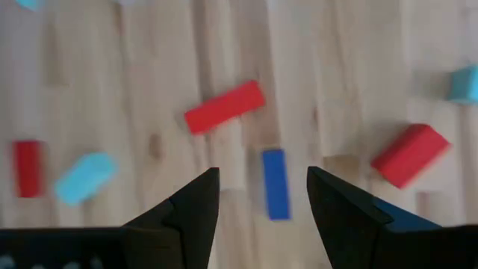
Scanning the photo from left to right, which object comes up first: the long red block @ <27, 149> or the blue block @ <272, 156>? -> the long red block
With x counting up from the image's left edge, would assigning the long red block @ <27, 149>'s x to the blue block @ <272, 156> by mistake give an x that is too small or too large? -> too small
